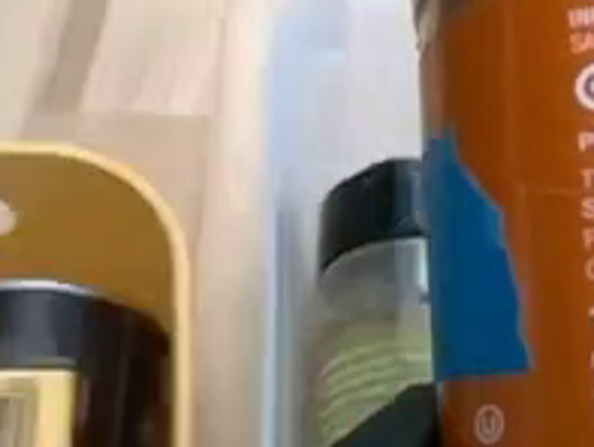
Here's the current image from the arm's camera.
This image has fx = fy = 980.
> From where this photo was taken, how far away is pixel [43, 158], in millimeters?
around 200 mm
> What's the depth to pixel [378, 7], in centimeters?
around 31.1 cm
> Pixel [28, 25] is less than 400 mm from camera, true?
yes
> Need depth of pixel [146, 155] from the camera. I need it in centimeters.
around 28.1 cm
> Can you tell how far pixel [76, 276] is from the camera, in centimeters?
around 20.7 cm
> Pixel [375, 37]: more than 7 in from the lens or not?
yes
